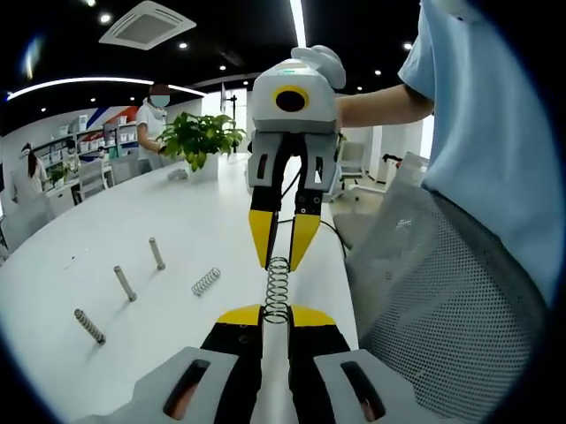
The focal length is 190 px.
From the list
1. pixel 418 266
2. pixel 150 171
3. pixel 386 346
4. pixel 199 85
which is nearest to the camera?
pixel 386 346

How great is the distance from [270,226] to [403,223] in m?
0.202

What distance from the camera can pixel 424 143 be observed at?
3.348 meters

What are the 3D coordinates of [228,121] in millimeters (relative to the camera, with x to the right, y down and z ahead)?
(-210, -412, 688)

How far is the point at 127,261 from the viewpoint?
0.267m

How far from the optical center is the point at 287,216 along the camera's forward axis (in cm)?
47.0

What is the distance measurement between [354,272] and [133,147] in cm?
598.9

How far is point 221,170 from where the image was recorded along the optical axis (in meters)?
1.009

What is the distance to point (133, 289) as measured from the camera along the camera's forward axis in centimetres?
21.1

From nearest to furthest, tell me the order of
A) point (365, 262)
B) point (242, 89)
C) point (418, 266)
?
point (418, 266), point (365, 262), point (242, 89)

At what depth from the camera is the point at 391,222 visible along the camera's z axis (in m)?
0.246

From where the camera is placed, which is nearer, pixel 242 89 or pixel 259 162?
pixel 259 162

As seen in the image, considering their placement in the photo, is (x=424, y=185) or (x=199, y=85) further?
(x=199, y=85)

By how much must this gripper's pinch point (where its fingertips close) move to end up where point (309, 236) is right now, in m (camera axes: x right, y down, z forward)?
(0.020, -0.045, 0.027)

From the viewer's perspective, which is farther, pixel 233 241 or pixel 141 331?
pixel 233 241

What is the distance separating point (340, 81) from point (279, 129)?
7.4 centimetres

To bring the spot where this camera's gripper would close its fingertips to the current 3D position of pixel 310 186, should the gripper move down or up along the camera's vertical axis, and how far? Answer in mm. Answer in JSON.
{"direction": "up", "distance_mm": 85}

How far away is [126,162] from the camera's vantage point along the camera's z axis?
202.9 centimetres

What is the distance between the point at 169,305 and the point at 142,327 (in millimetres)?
53

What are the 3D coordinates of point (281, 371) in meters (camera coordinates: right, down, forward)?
(0.003, 0.151, 0.140)

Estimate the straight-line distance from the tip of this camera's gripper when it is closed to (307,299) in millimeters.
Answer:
131

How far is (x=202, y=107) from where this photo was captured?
4.891 metres

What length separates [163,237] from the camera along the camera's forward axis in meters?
0.354

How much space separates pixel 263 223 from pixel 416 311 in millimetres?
205

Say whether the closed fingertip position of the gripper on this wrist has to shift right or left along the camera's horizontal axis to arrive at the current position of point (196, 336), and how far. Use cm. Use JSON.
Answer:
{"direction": "left", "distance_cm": 9.7}

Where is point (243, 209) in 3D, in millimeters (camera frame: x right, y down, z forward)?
(-95, -26, 503)

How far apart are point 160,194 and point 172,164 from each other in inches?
36.83
